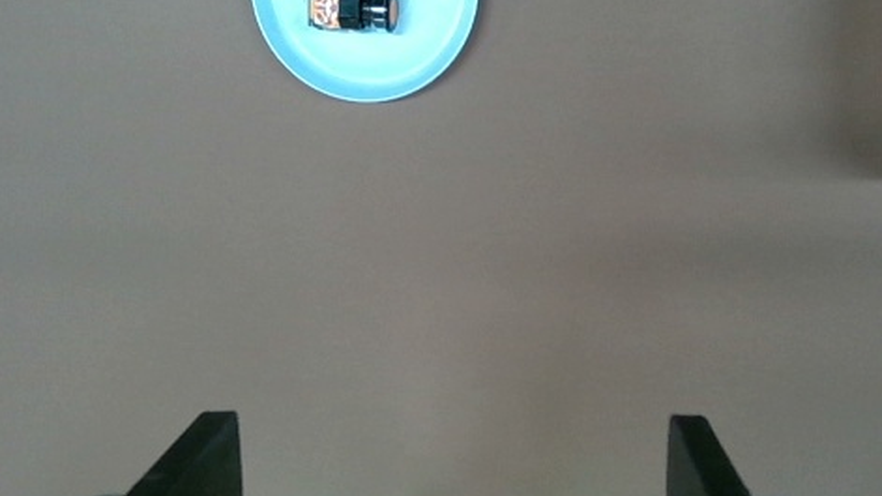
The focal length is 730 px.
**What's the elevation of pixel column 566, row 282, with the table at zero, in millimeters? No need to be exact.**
0

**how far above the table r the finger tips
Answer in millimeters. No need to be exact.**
465

